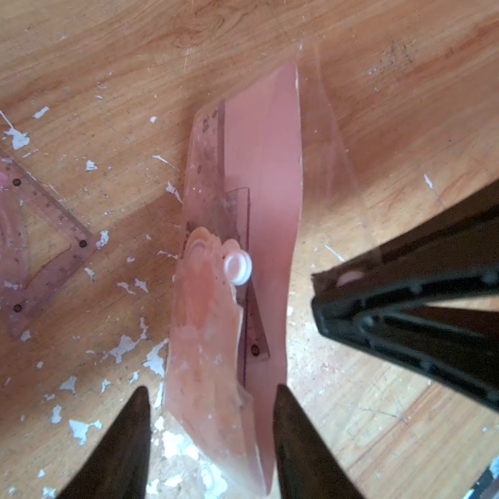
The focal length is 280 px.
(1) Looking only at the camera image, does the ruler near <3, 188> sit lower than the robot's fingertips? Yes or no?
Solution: No.
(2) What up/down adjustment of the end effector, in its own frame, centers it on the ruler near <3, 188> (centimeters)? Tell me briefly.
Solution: It's 4.1 cm up in the gripper's frame.
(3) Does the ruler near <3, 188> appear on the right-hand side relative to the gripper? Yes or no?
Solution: No.
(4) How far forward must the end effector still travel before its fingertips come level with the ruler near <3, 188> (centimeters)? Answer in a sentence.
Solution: Along where the gripper points, the separation between its tips and the ruler near <3, 188> is 9.6 cm.
